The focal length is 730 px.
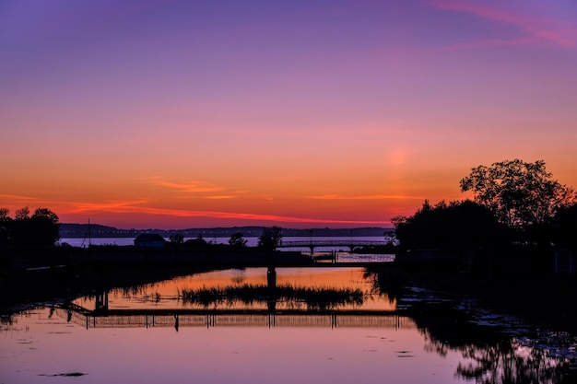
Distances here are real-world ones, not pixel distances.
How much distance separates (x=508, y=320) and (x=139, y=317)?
2691 centimetres

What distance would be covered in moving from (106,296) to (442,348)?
40658 millimetres

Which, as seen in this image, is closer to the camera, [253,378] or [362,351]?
[253,378]

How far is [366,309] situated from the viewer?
60.9 meters

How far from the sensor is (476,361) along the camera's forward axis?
120 ft

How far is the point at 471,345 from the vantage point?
41.1 meters

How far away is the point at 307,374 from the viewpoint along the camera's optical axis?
110ft

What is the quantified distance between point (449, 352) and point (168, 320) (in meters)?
22.4

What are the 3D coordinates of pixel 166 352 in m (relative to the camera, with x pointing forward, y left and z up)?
(39.66, 6.67, -8.77)

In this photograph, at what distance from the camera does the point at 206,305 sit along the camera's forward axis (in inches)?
2603

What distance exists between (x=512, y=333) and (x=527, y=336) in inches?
63.7

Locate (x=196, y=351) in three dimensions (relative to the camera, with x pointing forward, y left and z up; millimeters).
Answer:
(39719, 5020, -8729)

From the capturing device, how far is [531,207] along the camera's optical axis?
77.6 metres

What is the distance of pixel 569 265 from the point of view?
6994 centimetres

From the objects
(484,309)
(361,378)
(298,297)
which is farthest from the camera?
(298,297)

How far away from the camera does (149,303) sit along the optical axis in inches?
2653

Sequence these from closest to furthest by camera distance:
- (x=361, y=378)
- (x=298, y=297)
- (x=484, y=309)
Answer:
(x=361, y=378), (x=484, y=309), (x=298, y=297)

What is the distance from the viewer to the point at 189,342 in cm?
4312

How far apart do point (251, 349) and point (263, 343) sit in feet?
8.04

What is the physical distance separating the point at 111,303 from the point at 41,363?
34045 mm

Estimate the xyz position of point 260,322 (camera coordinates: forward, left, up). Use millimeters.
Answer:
(51594, 1999, -9307)

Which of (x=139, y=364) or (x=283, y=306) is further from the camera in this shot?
(x=283, y=306)

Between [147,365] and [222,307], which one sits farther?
[222,307]
